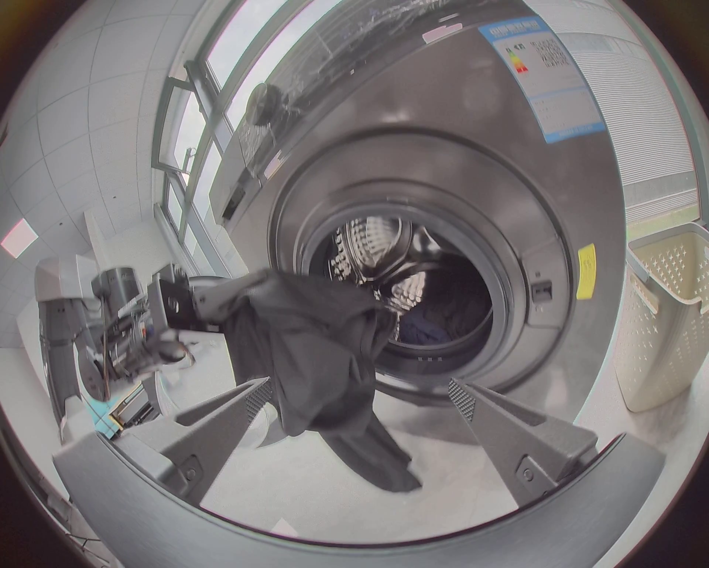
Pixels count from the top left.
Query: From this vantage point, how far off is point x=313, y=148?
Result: around 18.5 centimeters
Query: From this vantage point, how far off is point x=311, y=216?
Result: around 25.0 centimeters
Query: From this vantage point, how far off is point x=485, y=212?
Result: around 14.7 centimeters
